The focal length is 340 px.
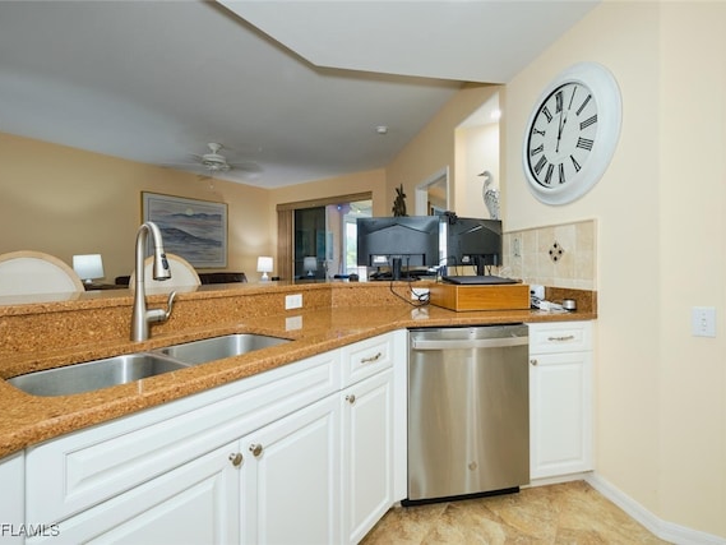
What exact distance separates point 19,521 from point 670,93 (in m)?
2.26

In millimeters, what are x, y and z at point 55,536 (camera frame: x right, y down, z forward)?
(-514, 444, 603)

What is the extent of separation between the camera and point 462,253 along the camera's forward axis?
2078 millimetres

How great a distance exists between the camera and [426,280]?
226cm

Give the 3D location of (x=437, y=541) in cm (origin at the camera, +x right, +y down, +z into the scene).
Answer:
(30, 109, 138)

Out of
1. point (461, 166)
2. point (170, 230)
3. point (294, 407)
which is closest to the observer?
point (294, 407)

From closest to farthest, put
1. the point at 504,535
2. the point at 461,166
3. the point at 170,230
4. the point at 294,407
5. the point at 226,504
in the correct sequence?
the point at 226,504, the point at 294,407, the point at 504,535, the point at 461,166, the point at 170,230

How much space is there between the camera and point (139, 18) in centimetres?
221

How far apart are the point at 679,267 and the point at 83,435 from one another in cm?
195

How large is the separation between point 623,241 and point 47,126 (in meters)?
5.61

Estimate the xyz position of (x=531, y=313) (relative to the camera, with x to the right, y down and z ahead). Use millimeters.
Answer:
(850, 206, 1687)

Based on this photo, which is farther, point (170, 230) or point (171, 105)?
point (170, 230)

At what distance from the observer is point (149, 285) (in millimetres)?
2091

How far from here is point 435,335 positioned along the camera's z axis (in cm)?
152

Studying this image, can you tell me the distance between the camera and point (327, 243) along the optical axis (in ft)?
22.2

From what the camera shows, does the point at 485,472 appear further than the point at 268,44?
No

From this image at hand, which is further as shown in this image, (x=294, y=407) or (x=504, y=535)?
(x=504, y=535)

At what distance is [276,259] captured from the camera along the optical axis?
7.24 meters

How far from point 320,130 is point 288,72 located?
4.04 ft

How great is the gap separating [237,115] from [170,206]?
9.12 ft

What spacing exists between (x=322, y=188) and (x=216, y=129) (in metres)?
2.53

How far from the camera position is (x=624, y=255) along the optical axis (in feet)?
4.97

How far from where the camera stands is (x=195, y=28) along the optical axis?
229 centimetres
